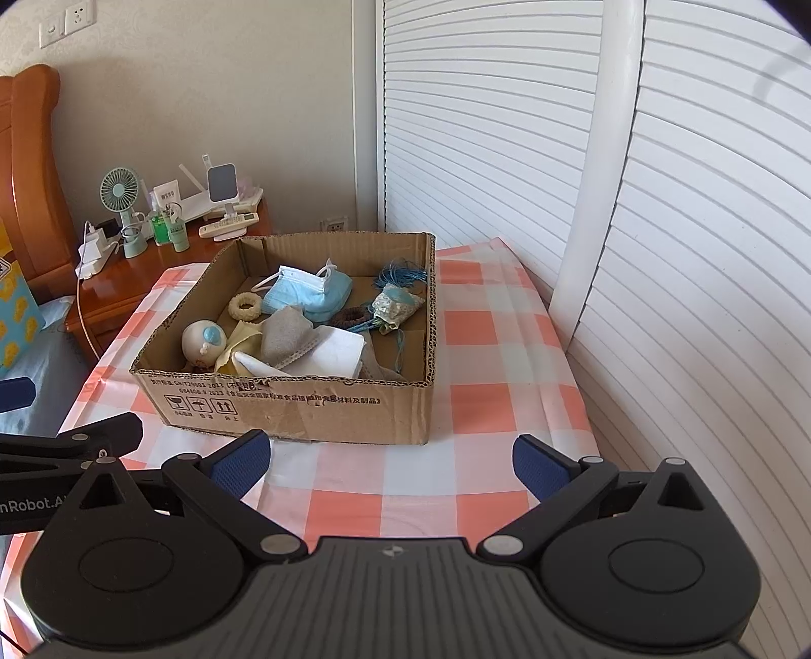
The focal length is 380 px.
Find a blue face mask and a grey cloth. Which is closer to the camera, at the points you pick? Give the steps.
Blue face mask: at (322, 294), depth ≈ 37.6 cm
Grey cloth: at (288, 335), depth ≈ 33.5 cm
Comparison: 33.5 < 37.6
Closer: grey cloth
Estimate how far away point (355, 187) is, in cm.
104.9
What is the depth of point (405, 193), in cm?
89.0
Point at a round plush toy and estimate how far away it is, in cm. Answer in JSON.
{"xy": [204, 339], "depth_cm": 31.8}
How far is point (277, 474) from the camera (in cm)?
28.7
